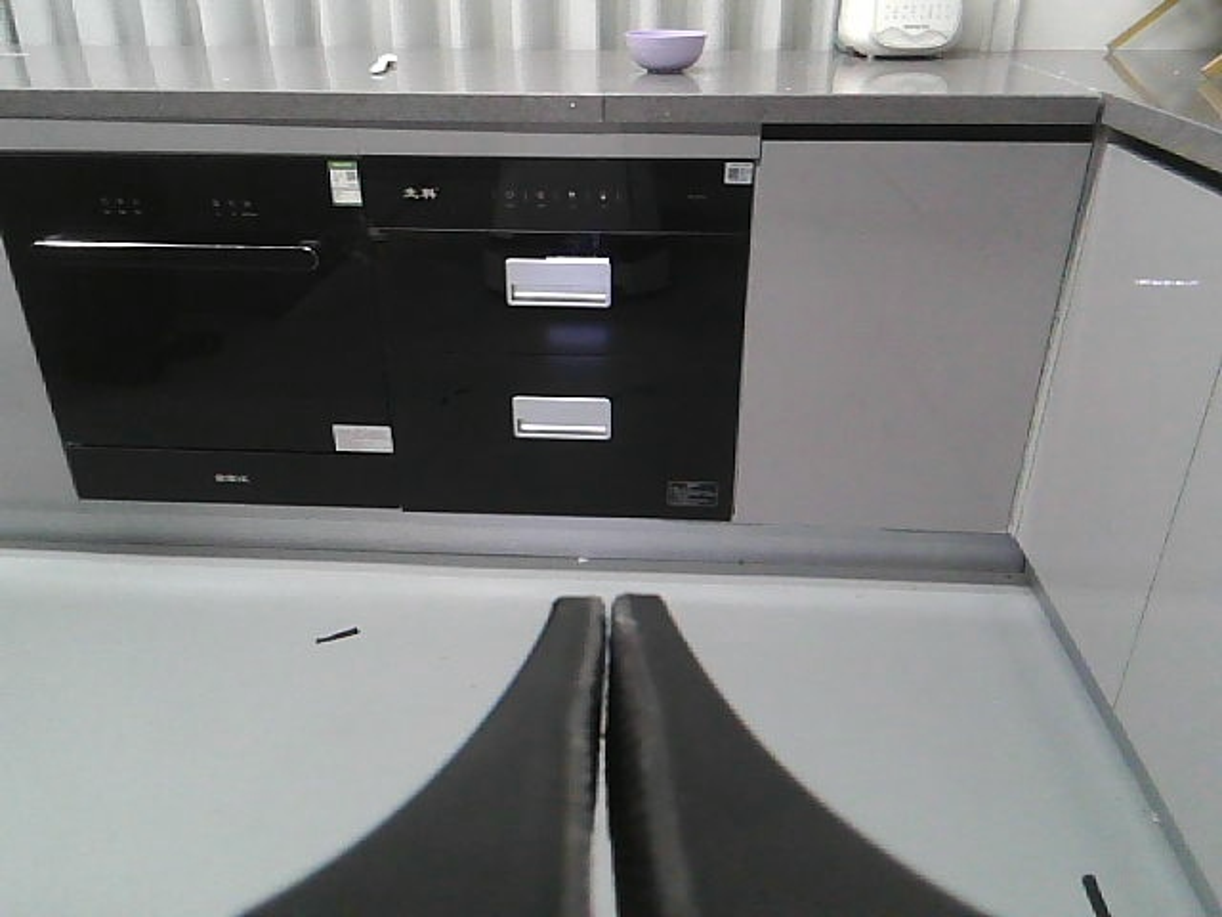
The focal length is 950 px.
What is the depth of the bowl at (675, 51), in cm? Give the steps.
Actual size ≈ 11.3 cm
Endpoints: (629, 51), (701, 51)
Apparent size = 701 − 629 = 72 px
Distance = focal length × actual size / apparent size = 950 × 11.3 / 72 = 149.1 cm
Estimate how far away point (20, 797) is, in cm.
124.2
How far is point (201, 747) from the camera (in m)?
1.321
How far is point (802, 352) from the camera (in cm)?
148.3
